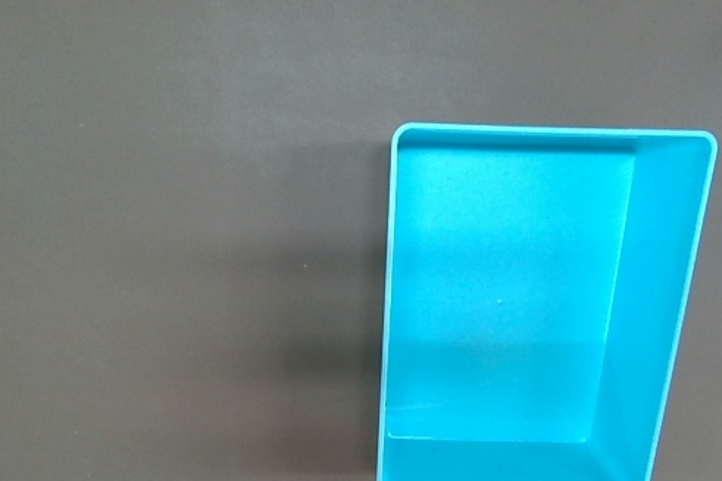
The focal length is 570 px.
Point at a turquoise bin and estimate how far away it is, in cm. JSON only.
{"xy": [541, 244], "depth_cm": 53.9}
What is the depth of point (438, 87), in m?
0.499
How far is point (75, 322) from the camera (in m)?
0.565
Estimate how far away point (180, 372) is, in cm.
58.0
